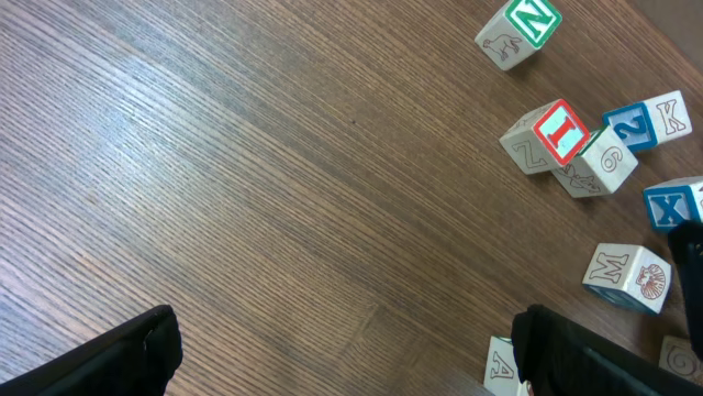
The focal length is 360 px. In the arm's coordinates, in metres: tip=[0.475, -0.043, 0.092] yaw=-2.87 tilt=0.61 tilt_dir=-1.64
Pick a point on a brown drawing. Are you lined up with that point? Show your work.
Brown drawing: at (653, 278)
Where the gripper would land, going straight down: (307, 281)
Offset right in the image ≈ 0.198 m
Offset up in the image ≈ 0.001 m
Image right, in the arm's axes = (cos(yaw), sin(yaw)) = (cos(-2.87), sin(-2.87)) = (-0.963, -0.268)
Image up, in the arm's axes = (-sin(yaw), cos(yaw)) = (0.268, -0.963)
Move = offset right × image right + offset up × image up = 0.198 × (-0.963, -0.268) + 0.001 × (0.268, -0.963) = (-0.190, -0.054) m
Target = tip + move = (0.475, -0.043) + (-0.190, -0.054) = (0.285, -0.097) m
Length of the move = √((-0.190)² + (-0.054)²) = 0.198 m
Lined up (within 0.02 m)? 0.198 ≥ 0.02, so no
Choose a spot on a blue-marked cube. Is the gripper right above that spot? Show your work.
Blue-marked cube: at (674, 197)
Where the gripper would land, going straight down: (307, 281)
Offset right in the image ≈ 0.212 m
Offset up in the image ≈ 0.048 m
Image right, in the arm's axes = (cos(yaw), sin(yaw)) = (cos(-2.87), sin(-2.87)) = (-0.963, -0.268)
Image up, in the arm's axes = (-sin(yaw), cos(yaw)) = (0.268, -0.963)
Move = offset right × image right + offset up × image up = 0.212 × (-0.963, -0.268) + 0.048 × (0.268, -0.963) = (-0.191, -0.103) m
Target = tip + move = (0.475, -0.043) + (-0.191, -0.103) = (0.284, -0.146) m
Length of the move = √((-0.191)² + (-0.103)²) = 0.217 m
Lined up (within 0.02 m)? 0.217 ≥ 0.02, so no
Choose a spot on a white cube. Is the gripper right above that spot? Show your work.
White cube: at (594, 175)
Where the gripper would land, going straight down: (307, 281)
Offset right in the image ≈ 0.163 m
Offset up in the image ≈ 0.060 m
Image right, in the arm's axes = (cos(yaw), sin(yaw)) = (cos(-2.87), sin(-2.87)) = (-0.963, -0.268)
Image up, in the arm's axes = (-sin(yaw), cos(yaw)) = (0.268, -0.963)
Move = offset right × image right + offset up × image up = 0.163 × (-0.963, -0.268) + 0.060 × (0.268, -0.963) = (-0.141, -0.101) m
Target = tip + move = (0.475, -0.043) + (-0.141, -0.101) = (0.334, -0.144) m
Length of the move = √((-0.141)² + (-0.101)²) = 0.173 m
Lined up (within 0.02 m)? 0.173 ≥ 0.02, so no
